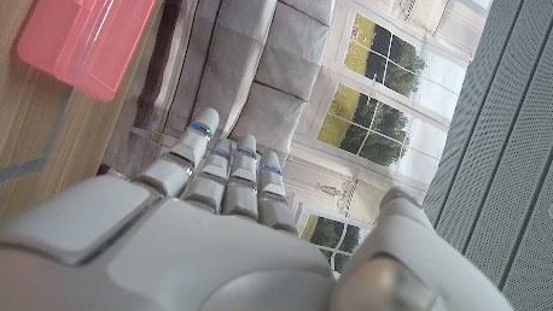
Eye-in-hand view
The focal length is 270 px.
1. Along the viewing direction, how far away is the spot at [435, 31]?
About 80.4 centimetres.
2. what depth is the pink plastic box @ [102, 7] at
Roughly 26.9 centimetres from the viewpoint.
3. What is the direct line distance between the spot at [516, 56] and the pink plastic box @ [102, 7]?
approx 195.9 centimetres
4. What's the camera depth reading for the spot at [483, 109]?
Looks like 150.1 centimetres.
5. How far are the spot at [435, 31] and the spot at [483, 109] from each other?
I'd say 100.6 centimetres.
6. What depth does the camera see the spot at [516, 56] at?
Depth: 144.0 centimetres.
